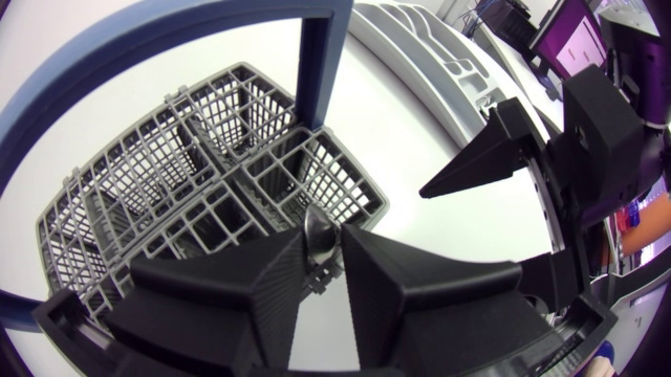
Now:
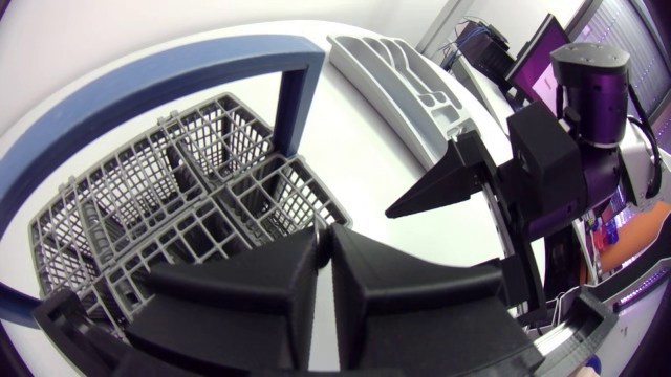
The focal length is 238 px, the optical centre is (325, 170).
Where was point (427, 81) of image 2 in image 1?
[451, 48]
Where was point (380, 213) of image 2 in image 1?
[413, 192]
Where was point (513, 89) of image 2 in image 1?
[536, 58]
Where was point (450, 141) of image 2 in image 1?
[492, 113]
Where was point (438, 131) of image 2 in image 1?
[467, 101]
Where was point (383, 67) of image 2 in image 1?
[404, 34]
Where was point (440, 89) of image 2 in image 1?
[466, 57]
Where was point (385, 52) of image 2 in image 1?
[405, 19]
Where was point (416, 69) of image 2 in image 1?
[439, 36]
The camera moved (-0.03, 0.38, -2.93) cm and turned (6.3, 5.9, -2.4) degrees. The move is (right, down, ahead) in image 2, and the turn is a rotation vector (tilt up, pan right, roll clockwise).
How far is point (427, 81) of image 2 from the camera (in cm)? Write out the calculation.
Same point in image 1: (451, 48)
Lens distortion: too large to triangulate
Depth by eye ≈ 56.7 cm
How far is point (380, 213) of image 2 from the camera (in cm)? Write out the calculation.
Same point in image 1: (413, 192)
Lens distortion: small
With the camera's turn undone = (413, 192) rotated by (-6.3, -5.9, 2.4) degrees = (386, 221)
Parallax in y = 221 - 213 = 8 px, too small to triangulate
Depth by eye ≈ 31.7 cm
